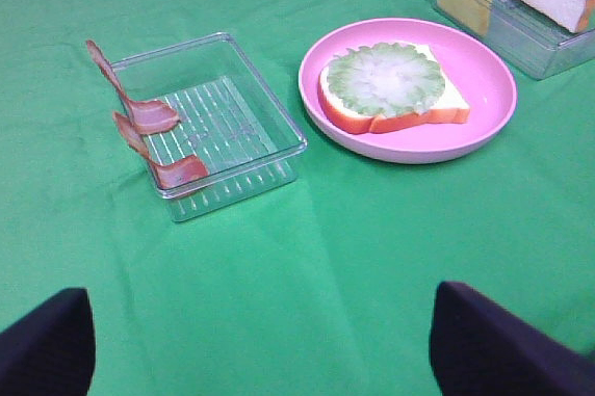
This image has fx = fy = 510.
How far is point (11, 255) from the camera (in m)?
0.429
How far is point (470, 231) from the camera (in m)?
0.430
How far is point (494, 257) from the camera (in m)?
0.414
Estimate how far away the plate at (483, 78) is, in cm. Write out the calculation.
True span ≈ 20.8 cm
Opposite edges: (300, 90), (516, 90)
Span in pixels = 516 - 300 = 216 px
Depth = focal length * true span / span in pixels = 510 * 20.8 / 216 = 49.1 cm
